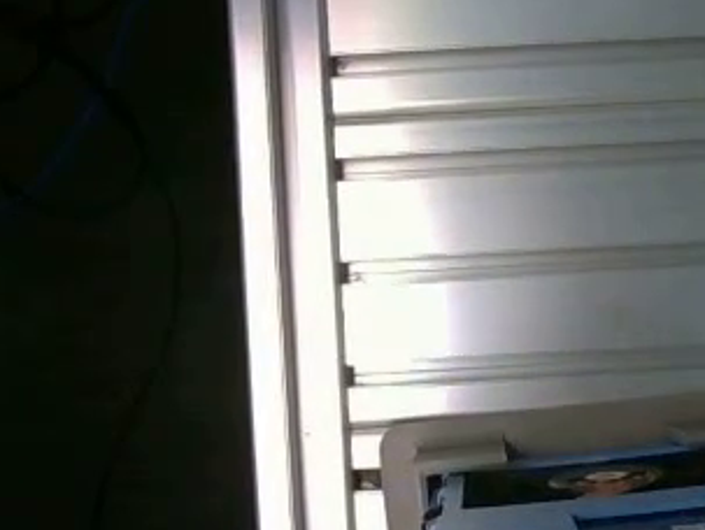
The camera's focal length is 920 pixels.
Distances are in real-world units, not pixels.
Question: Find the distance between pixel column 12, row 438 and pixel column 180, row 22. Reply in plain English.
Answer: The distance from pixel column 12, row 438 to pixel column 180, row 22 is 22.2 in.

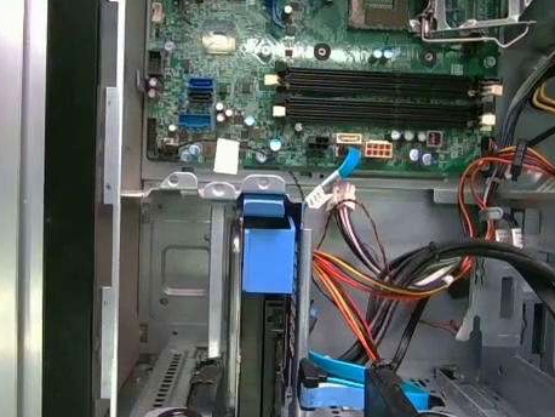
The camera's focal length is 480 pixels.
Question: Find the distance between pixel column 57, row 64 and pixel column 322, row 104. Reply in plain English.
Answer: The distance from pixel column 57, row 64 to pixel column 322, row 104 is 7.8 in.

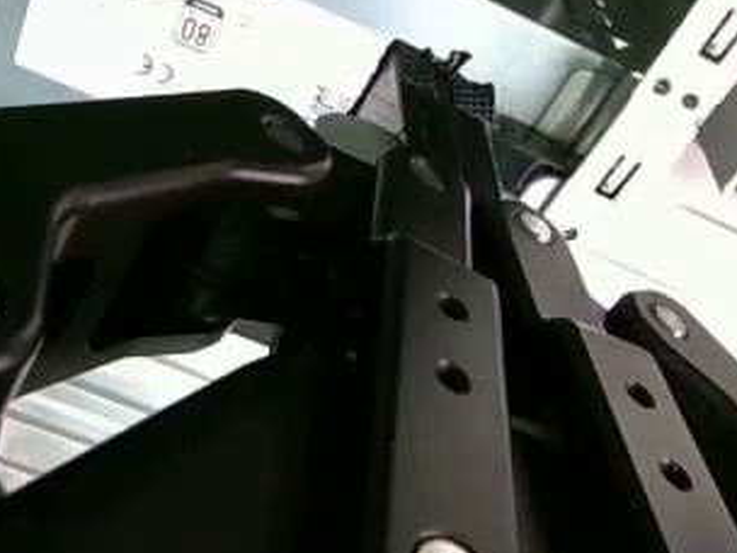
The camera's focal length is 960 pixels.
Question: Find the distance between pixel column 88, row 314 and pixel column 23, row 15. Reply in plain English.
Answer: The distance from pixel column 88, row 314 to pixel column 23, row 15 is 5.2 in.

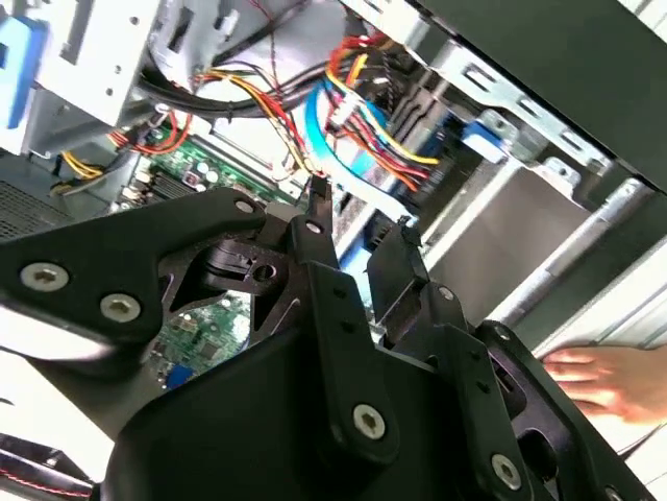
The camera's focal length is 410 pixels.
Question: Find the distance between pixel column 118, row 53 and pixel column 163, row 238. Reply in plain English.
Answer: The distance from pixel column 118, row 53 to pixel column 163, row 238 is 4.7 in.

